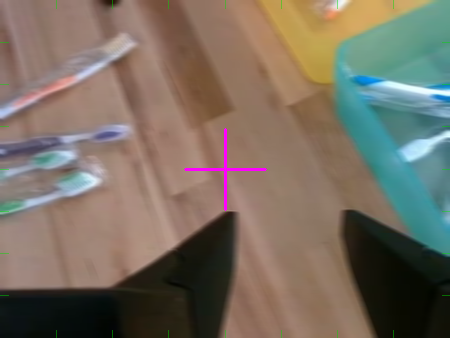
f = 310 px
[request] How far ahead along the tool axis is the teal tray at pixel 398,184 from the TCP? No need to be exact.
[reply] approximately 92 mm
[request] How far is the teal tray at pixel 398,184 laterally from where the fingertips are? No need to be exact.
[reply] right 79 mm
